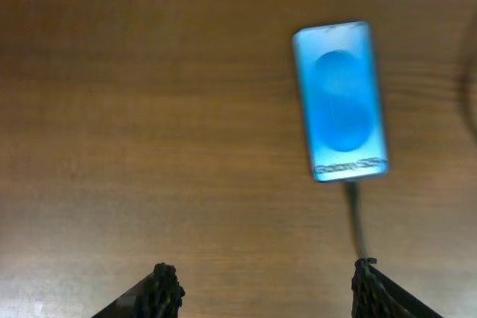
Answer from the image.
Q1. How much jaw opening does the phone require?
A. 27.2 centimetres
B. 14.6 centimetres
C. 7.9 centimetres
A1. C.

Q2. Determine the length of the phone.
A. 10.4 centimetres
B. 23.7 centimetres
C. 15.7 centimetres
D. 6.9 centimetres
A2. C.

